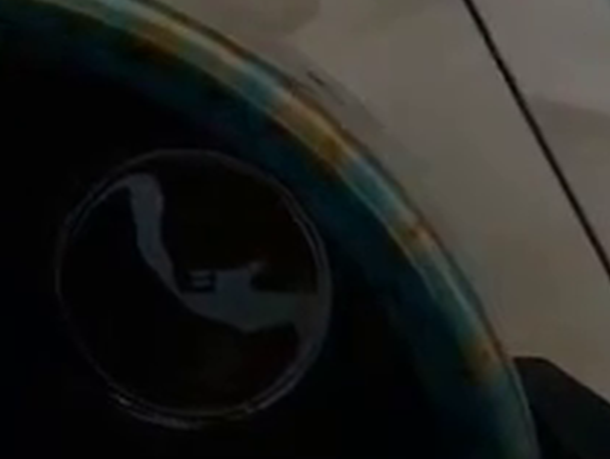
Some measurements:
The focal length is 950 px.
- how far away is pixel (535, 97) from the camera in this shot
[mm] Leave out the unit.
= 243
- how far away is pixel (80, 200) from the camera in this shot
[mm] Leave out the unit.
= 169
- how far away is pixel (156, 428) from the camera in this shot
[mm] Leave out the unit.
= 173
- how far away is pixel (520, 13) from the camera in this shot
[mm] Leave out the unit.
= 242
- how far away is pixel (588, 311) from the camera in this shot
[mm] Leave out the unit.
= 201
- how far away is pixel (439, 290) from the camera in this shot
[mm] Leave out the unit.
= 70
